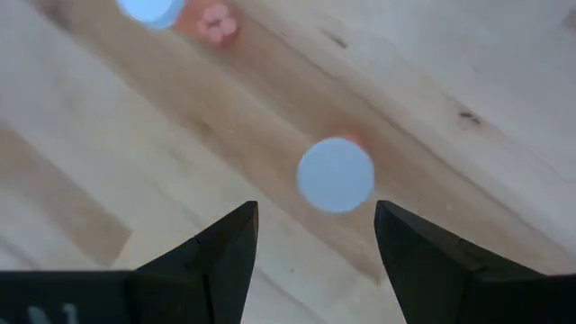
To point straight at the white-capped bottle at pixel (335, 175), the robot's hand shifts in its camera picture up.
